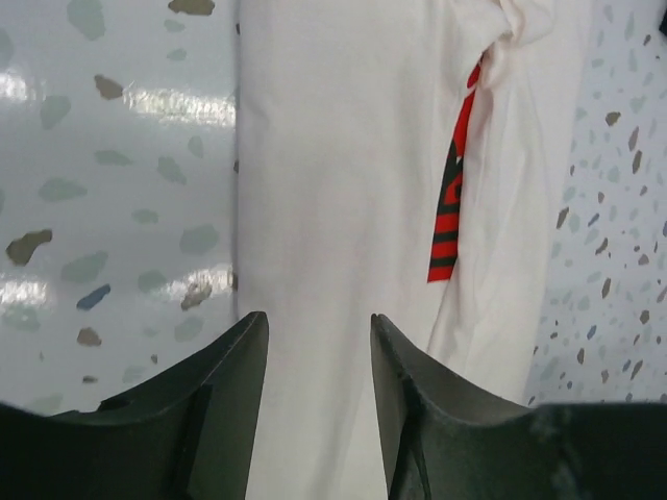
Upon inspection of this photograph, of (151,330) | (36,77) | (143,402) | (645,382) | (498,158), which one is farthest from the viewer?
(645,382)

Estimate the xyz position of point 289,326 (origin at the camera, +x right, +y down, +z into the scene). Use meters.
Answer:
(-0.030, 0.043, 0.237)

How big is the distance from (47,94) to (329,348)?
19.0 cm

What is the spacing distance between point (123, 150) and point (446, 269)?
206 mm

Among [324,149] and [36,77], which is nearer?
[36,77]

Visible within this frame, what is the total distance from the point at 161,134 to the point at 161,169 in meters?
0.015

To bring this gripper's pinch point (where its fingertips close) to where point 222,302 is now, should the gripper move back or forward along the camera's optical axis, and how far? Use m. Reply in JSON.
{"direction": "forward", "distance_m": 0.067}

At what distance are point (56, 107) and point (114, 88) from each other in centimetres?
2.3

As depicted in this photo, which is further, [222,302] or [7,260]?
[222,302]

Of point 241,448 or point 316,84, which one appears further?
point 316,84

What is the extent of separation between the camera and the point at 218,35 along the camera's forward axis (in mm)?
184

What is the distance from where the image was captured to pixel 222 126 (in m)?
0.194

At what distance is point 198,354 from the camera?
101 millimetres

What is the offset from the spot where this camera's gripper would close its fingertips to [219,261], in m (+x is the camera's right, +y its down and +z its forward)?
(-0.054, -0.020, 0.061)

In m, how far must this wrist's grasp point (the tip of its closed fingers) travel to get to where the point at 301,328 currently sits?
0.097

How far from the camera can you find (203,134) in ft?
0.628

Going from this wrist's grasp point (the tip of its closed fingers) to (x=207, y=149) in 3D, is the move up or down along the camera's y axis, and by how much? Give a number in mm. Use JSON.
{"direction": "up", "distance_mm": 74}

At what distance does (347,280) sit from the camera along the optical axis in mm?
248

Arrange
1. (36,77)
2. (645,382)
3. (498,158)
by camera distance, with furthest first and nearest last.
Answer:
(645,382) → (498,158) → (36,77)

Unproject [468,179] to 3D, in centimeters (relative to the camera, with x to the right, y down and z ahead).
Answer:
(8.3, -4.8, 26.2)

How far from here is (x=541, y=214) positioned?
1.031 ft

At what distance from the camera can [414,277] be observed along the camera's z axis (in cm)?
27.1

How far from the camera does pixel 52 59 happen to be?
159 mm

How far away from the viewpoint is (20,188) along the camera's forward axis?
0.539 feet

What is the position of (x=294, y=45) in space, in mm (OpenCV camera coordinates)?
(-23, -103, 200)

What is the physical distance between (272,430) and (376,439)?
0.274 ft

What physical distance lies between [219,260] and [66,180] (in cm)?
7.5
